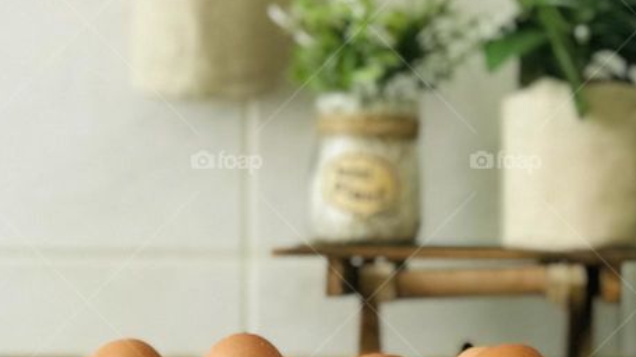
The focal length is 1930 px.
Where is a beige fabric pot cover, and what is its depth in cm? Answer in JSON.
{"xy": [578, 168], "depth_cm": 92.2}
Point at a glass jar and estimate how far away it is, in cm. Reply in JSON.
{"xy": [366, 170], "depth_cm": 93.4}
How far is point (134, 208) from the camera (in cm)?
100.5
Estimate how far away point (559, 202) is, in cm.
92.5
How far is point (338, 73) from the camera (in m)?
0.943
